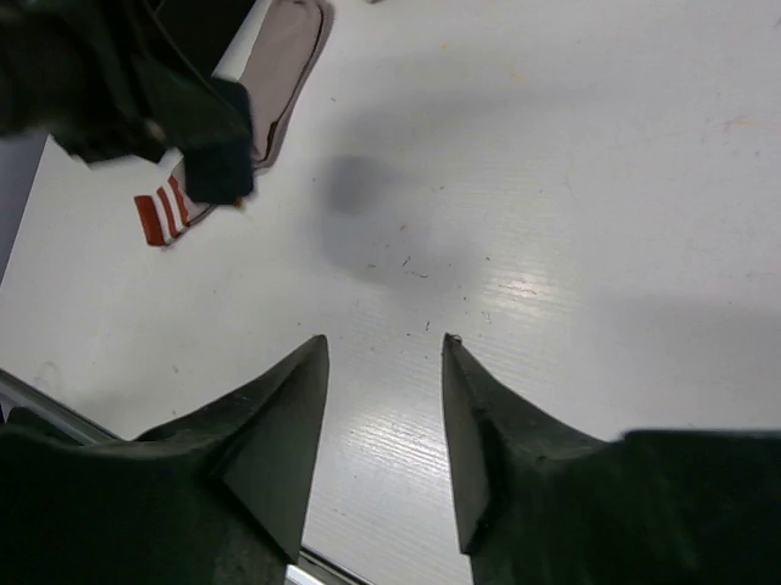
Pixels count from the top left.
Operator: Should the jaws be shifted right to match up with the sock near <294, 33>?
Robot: No
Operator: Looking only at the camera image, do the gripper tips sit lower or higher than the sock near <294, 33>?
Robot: Lower
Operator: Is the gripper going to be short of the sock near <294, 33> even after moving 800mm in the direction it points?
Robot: No
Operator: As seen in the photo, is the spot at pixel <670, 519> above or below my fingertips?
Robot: Below
